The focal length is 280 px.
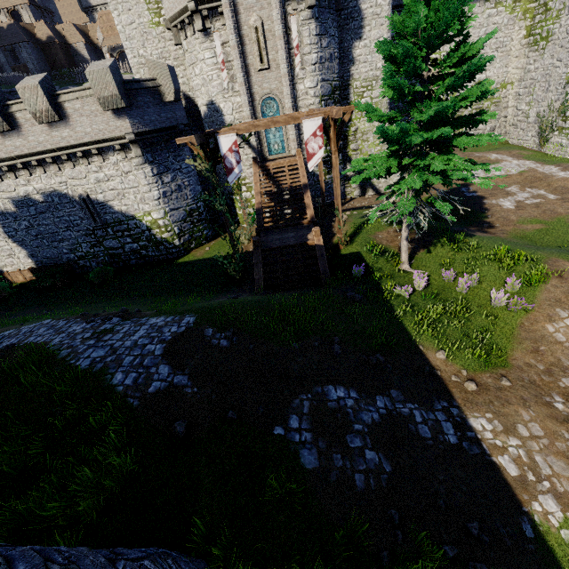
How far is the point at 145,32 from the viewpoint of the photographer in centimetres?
2059

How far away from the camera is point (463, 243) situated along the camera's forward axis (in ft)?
47.6

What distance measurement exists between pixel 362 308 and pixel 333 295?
1290 millimetres

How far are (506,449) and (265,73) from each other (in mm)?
23001

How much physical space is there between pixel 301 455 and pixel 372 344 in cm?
420

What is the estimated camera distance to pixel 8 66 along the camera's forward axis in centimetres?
4694

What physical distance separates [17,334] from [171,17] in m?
21.1

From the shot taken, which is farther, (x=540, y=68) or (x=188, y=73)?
(x=540, y=68)

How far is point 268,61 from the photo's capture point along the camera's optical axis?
18.9 m

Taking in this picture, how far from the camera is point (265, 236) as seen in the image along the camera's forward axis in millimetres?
15695

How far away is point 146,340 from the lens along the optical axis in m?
8.48

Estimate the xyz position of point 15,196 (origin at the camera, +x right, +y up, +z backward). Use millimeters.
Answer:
(-18138, 5906, -19188)

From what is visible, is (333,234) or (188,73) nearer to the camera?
(333,234)

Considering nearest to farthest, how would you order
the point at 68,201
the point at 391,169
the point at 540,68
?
the point at 391,169 < the point at 68,201 < the point at 540,68

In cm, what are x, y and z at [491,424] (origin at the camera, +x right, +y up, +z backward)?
(529, -358, -728)

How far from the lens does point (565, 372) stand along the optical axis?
8.41 metres

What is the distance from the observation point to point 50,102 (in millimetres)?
15742

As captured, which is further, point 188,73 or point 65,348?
point 188,73

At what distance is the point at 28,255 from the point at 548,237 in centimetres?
3390

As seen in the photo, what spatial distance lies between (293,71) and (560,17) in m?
24.3

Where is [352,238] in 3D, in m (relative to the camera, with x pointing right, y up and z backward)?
(3.87, 2.60, -16.17)

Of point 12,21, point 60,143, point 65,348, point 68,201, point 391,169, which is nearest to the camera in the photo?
point 65,348

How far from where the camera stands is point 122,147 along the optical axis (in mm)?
17656
